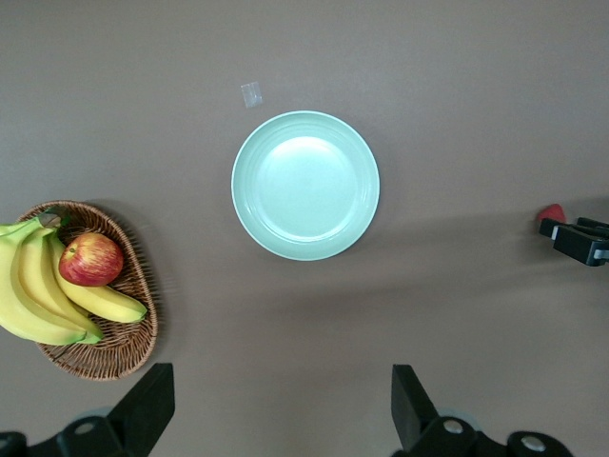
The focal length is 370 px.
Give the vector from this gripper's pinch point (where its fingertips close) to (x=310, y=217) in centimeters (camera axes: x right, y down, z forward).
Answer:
(1.5, -8.3, 34.9)

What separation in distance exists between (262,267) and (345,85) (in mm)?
275

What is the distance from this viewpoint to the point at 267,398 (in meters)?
0.578

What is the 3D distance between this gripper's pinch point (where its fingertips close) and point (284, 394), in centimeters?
45.3

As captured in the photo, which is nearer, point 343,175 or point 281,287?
point 343,175

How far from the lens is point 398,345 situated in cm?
54.3

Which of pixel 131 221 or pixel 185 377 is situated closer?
pixel 131 221

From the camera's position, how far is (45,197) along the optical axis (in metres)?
0.545

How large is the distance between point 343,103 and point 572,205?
33.3cm

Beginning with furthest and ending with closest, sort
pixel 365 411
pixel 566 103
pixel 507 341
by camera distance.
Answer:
pixel 365 411
pixel 507 341
pixel 566 103

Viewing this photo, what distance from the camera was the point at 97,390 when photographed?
1.974 ft

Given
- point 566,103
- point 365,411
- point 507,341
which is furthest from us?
point 365,411

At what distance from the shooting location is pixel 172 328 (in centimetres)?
56.9

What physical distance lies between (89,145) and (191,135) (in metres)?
0.153

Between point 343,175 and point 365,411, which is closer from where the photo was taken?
point 343,175

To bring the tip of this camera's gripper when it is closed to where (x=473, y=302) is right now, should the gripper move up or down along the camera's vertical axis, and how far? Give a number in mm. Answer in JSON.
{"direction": "down", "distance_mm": 37}

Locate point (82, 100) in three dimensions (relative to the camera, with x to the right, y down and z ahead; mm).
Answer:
(-317, -186, 514)

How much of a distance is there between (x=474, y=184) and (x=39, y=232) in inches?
22.79

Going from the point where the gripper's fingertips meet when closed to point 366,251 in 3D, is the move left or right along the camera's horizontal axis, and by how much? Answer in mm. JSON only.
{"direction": "right", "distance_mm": 94}

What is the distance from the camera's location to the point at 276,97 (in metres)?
0.492

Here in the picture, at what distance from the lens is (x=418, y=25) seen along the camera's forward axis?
0.461m

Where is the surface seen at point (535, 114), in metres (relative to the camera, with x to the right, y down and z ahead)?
(0.292, -0.151, 0.469)

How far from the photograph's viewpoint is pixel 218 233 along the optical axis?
53.4cm

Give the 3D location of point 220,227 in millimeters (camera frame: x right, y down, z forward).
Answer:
(-126, -8, 532)

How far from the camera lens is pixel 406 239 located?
513 mm

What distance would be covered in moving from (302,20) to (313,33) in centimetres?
2.2

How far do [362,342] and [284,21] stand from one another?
45.6 centimetres
